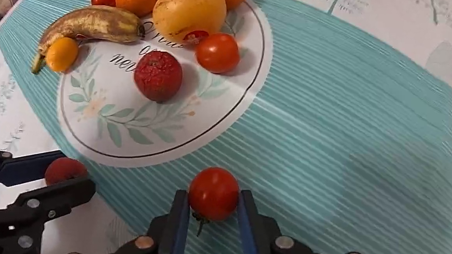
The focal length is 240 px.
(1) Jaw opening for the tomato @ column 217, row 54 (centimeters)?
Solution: 2.9 centimeters
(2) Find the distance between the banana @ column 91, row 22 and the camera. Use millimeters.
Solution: 181 millimeters
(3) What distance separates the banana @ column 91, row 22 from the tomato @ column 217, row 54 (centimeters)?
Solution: 12.9 centimeters
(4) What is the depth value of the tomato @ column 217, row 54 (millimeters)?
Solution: 149 millimeters
